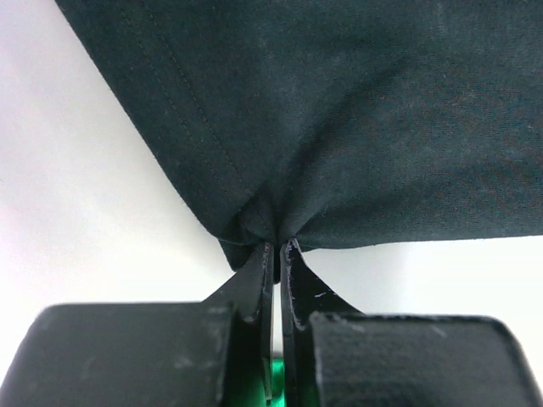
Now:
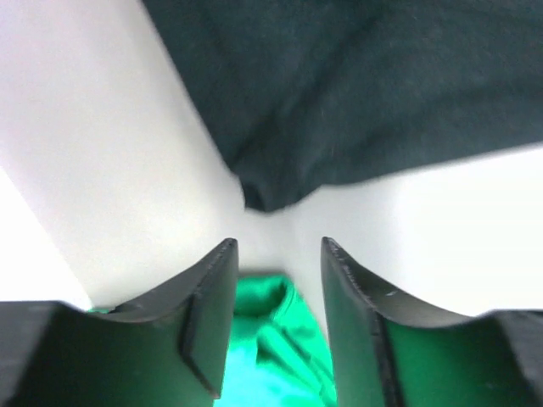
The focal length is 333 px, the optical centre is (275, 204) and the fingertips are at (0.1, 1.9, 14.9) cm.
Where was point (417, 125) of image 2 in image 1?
[429, 197]
